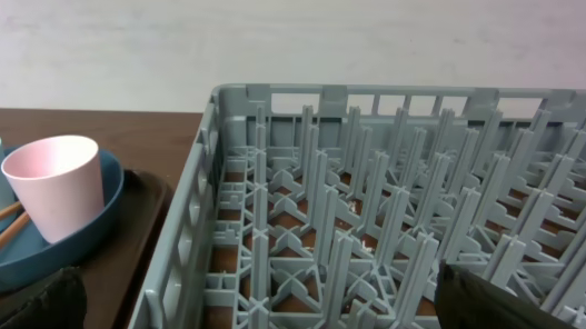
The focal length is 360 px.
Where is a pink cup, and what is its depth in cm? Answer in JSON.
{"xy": [69, 203], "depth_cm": 30.0}
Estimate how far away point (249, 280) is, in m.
0.298
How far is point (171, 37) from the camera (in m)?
0.554
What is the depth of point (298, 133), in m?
0.450
